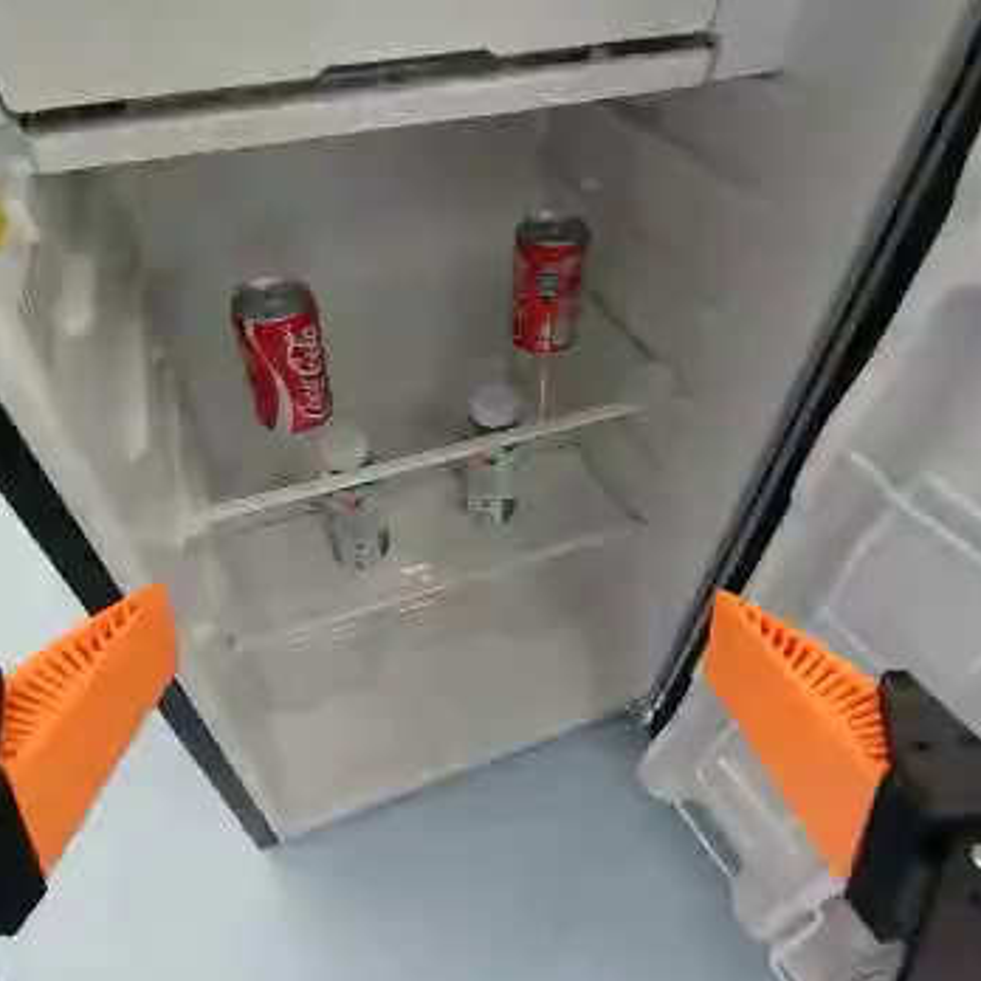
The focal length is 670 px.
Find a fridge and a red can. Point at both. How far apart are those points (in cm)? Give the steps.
Fridge: pixel (909, 60), depth ~ 30.8 cm
Red can: pixel (274, 311), depth ~ 44.4 cm
Gap across the image ~ 34.0 cm
Depth gap = 44.4 - 30.8 = 13.6 cm
Distance = sqrt(gap across the image**2 + depth gap**2) = sqrt(34.0**2 + 13.6**2) = 36.6 cm
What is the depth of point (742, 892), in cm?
59.7
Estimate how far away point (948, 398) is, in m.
0.300
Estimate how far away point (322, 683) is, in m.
0.744
